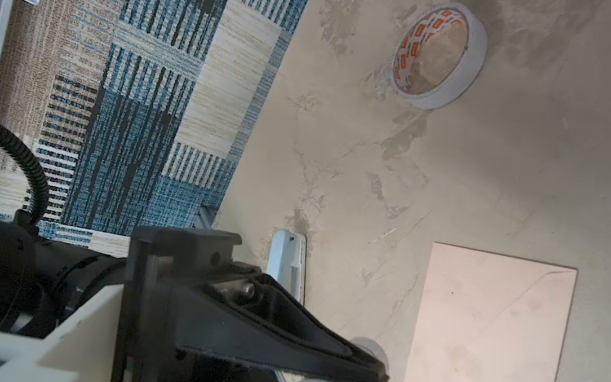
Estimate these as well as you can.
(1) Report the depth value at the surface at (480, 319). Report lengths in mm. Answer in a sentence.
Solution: The surface at (480, 319) lies at roughly 309 mm from the camera.
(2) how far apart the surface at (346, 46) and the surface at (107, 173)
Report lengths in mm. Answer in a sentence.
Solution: The vector from the surface at (346, 46) to the surface at (107, 173) has a length of 464 mm.
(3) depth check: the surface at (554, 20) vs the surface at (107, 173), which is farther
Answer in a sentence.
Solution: Between the surface at (107, 173) and the surface at (554, 20), the one that lies farther from the camera is the surface at (107, 173).
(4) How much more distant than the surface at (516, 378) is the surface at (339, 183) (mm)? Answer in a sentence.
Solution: The difference in camera distance, the surface at (339, 183) minus the surface at (516, 378), is 196 mm.
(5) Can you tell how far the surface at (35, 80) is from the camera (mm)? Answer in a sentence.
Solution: Looking through the camera, the surface at (35, 80) is about 565 mm away.
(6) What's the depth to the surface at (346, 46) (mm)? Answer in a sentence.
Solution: The camera is separated from the surface at (346, 46) by 531 mm.
